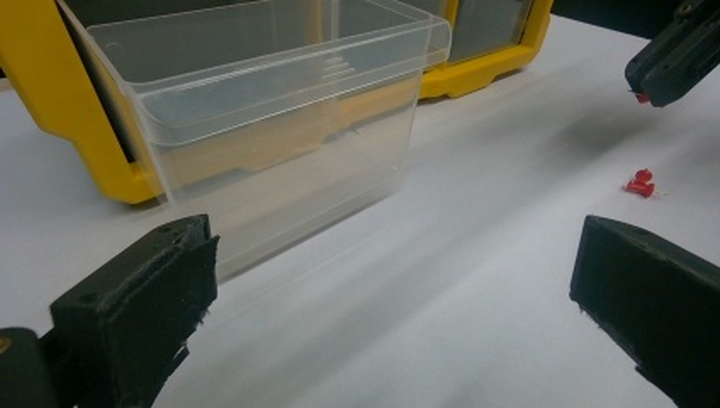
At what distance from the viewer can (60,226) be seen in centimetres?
19.7

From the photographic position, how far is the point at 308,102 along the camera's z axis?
119 millimetres

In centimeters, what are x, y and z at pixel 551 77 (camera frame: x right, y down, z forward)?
(19.3, -12.8, 37.0)

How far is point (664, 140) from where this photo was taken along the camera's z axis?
291 millimetres

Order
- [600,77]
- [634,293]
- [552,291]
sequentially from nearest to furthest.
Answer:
[634,293] → [552,291] → [600,77]

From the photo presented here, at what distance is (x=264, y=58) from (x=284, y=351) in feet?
0.372

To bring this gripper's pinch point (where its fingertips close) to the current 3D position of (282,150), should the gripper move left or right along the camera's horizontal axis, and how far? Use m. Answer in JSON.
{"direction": "left", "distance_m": 0.039}

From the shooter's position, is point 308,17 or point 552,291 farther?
point 308,17

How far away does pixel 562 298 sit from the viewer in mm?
178

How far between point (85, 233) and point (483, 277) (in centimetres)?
20.8

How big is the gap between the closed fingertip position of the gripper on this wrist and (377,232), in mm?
92

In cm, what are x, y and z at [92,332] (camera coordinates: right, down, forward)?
(-3.9, 1.8, 5.3)

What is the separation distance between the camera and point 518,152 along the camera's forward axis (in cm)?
27.0

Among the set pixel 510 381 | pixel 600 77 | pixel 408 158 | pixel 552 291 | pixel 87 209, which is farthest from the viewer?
pixel 600 77

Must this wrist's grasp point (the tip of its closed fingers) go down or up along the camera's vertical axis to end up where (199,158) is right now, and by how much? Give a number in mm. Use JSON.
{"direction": "up", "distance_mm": 22}

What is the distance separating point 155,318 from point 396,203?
6.70 inches

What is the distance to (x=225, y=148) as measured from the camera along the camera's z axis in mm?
124

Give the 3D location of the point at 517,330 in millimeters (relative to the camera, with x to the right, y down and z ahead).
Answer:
(70, 57, 165)

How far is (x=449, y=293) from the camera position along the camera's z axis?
17.8 centimetres

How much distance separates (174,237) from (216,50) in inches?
6.02

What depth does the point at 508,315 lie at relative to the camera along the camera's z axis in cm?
17.0

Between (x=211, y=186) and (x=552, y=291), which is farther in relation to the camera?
(x=552, y=291)

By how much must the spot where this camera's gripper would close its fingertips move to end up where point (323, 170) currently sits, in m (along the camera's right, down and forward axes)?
(-0.026, -0.022, 0.051)

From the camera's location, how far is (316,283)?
0.179 metres

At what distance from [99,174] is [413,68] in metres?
0.157

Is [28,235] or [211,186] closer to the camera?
[211,186]

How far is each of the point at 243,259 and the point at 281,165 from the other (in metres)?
0.057
